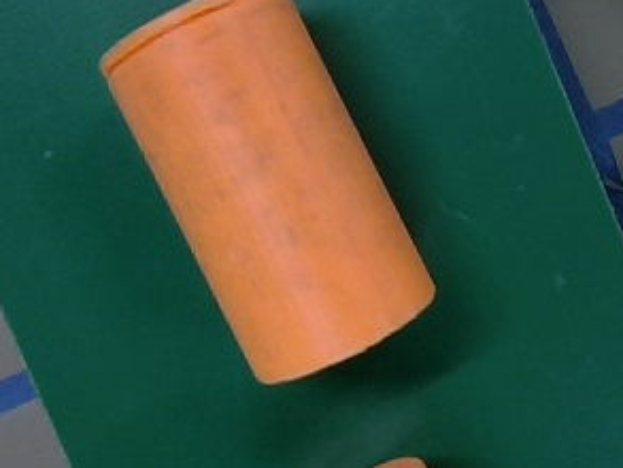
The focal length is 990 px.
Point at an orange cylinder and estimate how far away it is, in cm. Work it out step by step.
Location: (232, 105)
Endpoints: (183, 8), (356, 354)
Size in the image = √((356 − 183)² + (354 − 8)²) = 387 px
True size ≈ 8.2 cm
Distance = focal length × true size / size in the image = 990 × 8.2 / 387 = 21.0 cm
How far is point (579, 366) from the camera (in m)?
0.239
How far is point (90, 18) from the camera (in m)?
0.240
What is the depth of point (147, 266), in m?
0.243
